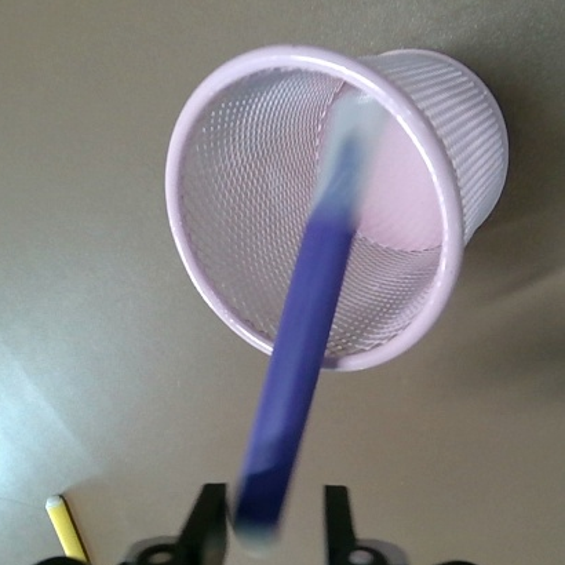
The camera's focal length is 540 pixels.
Find the dark purple pen and give the pixel. It may not be in the frame, in which case answer 'unknown'.
(302, 350)
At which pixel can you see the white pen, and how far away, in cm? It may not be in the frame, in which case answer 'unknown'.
unknown
